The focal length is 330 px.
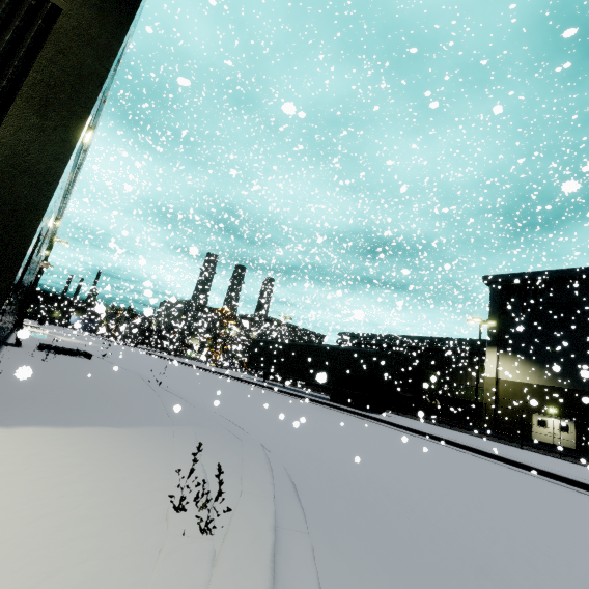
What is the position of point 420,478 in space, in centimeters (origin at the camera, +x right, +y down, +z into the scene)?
(260, 378, 694)

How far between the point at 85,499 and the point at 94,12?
228 inches

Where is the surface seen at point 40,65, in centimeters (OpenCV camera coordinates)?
(-311, -281, 401)

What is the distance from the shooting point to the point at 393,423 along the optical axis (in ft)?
54.0

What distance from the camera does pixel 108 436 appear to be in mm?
4314

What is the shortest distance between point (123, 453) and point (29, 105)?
167 inches

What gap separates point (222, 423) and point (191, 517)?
13.6ft

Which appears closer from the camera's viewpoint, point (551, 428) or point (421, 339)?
point (551, 428)

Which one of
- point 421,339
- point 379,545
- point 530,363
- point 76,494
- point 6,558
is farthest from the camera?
point 421,339

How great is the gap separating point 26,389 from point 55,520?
493cm

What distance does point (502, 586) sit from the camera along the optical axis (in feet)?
10.6

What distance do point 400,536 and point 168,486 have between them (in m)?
2.64

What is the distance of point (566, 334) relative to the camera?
29744 millimetres

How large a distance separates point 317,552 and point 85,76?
20.1 feet

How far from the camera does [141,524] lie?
2.44 m

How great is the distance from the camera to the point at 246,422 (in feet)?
30.0

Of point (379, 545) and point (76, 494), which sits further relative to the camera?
point (379, 545)

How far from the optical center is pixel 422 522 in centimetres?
446

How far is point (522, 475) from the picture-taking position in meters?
10.3

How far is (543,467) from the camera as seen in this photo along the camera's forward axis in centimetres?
1146

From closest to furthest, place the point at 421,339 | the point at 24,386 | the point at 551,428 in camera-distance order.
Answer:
the point at 24,386
the point at 551,428
the point at 421,339

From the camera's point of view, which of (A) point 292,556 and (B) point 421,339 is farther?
(B) point 421,339

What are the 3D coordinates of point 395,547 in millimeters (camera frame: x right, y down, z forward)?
(1066, 2650, 3579)
